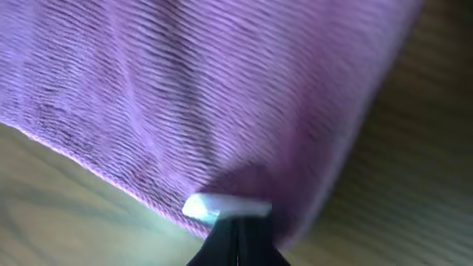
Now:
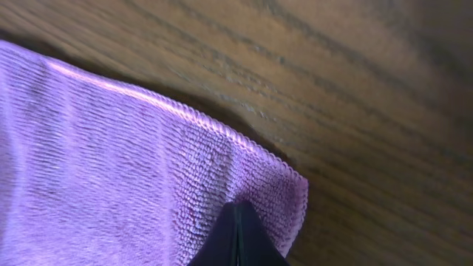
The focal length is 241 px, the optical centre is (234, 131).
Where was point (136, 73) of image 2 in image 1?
out of view
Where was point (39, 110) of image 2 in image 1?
out of view
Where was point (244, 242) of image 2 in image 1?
on the gripper
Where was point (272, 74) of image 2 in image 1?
out of view
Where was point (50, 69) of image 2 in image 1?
out of view
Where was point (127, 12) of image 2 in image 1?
out of view
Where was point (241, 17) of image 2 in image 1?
out of view
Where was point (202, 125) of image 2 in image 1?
out of view
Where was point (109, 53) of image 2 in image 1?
out of view
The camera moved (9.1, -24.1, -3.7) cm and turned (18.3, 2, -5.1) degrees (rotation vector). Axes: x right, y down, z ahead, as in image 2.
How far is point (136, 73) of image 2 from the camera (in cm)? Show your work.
In image 1: out of view, so can't triangulate
Estimated depth ~ 11.2 cm
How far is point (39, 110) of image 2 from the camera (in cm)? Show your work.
In image 1: out of view, so can't triangulate
Estimated depth ~ 12.3 cm
